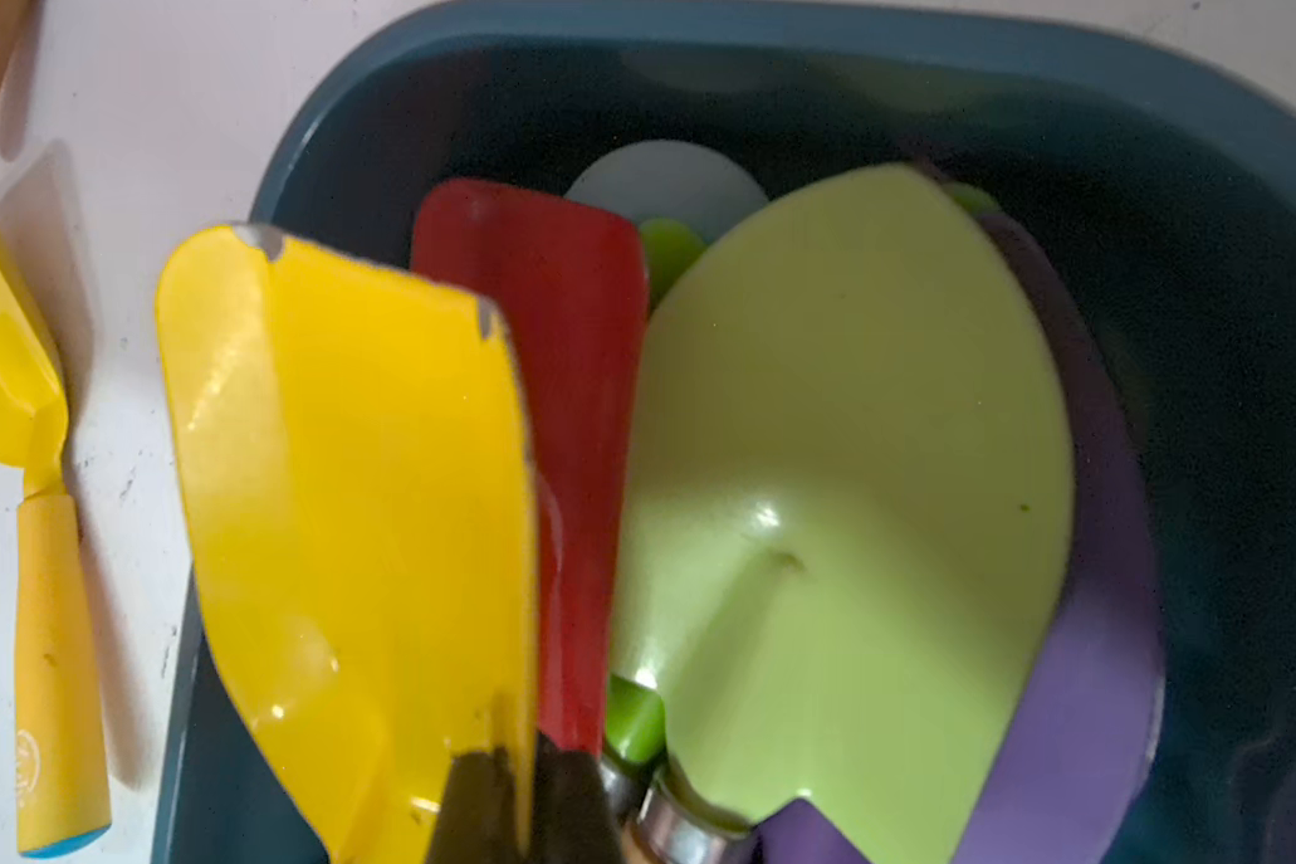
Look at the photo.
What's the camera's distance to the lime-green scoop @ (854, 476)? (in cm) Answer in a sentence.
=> The camera sees the lime-green scoop @ (854, 476) at a depth of 12.3 cm.
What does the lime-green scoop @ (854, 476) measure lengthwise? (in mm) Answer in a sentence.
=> The true length of the lime-green scoop @ (854, 476), not its pixel size, is 90 mm.
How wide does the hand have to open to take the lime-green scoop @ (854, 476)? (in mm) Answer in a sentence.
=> In reality, the lime-green scoop @ (854, 476) is 62 mm wide.
